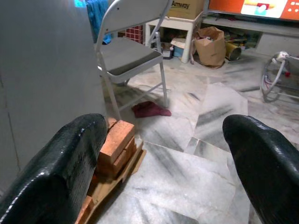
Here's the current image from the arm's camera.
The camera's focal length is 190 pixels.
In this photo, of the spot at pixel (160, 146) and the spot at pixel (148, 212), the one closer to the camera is the spot at pixel (148, 212).
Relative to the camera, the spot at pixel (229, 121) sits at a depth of 9.7cm.
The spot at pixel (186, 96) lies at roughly 138.8cm from the camera.
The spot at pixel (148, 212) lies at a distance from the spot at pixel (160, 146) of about 34.7cm.
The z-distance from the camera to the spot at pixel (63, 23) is 49.6cm.
